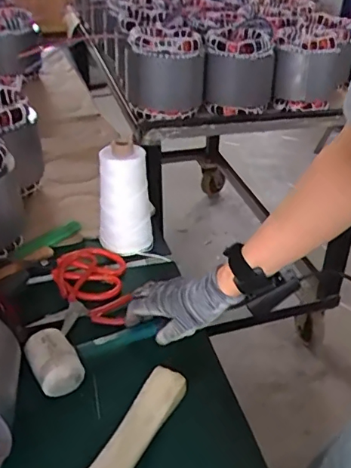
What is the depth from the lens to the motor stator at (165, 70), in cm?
108.2
